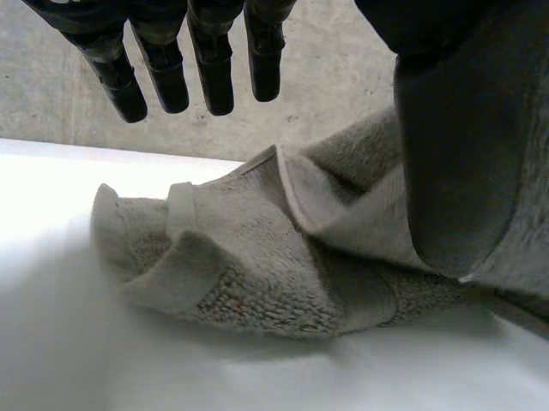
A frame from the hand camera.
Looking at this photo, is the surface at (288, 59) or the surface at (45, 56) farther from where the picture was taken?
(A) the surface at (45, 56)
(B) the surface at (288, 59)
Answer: (B)
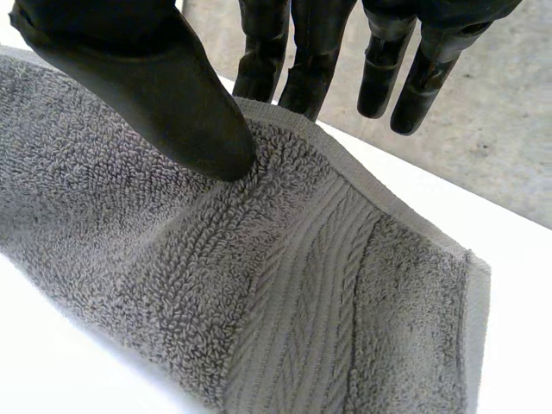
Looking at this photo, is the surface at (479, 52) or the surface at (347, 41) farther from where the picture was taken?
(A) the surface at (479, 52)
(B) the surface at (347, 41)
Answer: (B)
